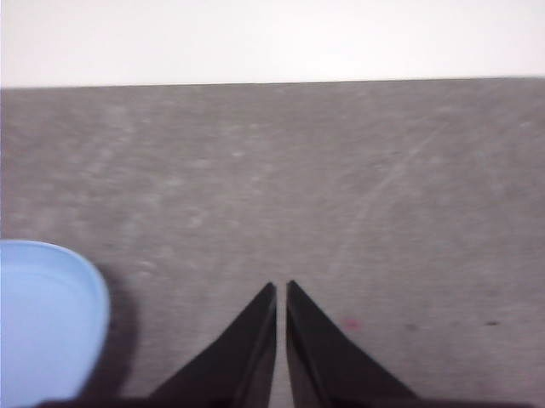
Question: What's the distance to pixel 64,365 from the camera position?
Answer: Estimated at 0.233 m.

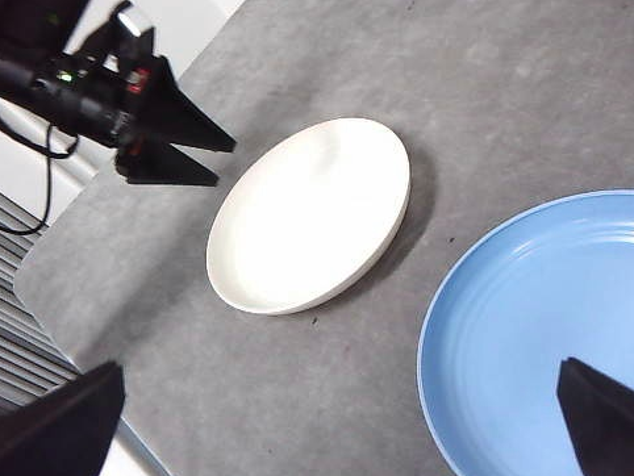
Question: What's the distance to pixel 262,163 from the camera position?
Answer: Estimated at 0.569 m.

